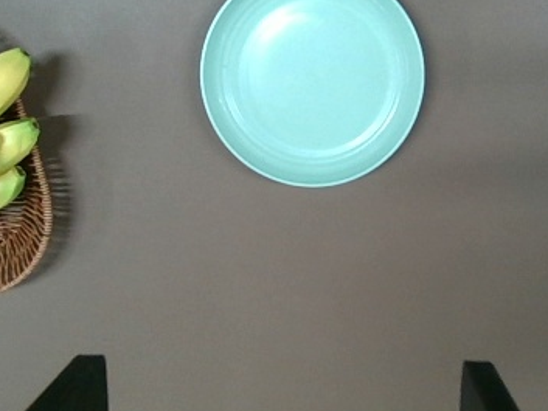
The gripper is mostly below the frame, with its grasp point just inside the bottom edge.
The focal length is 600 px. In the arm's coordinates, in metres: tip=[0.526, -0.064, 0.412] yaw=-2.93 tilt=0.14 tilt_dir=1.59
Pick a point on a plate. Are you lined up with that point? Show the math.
Plate: pixel (312, 64)
Spot straight below the gripper: (323, 138)
Error right in the picture ≈ -0.008 m
Error up in the picture ≈ 0.069 m
Picture right, in the arm's axes = (cos(yaw), sin(yaw)) = (cos(-2.93), sin(-2.93)) = (-0.978, -0.210)
Picture up, in the arm's axes = (-sin(yaw), cos(yaw)) = (0.210, -0.978)
Move = error right × picture right + error up × picture up = -0.008 × (-0.978, -0.210) + 0.069 × (0.210, -0.978) = (0.022, -0.066) m
Target = tip + move = (0.526, -0.064) + (0.022, -0.066) = (0.548, -0.130) m
Length of the move = √(0.022² + (-0.066)²) = 0.070 m
Lined up (within 0.02 m)? 0.070 ≥ 0.02, so no
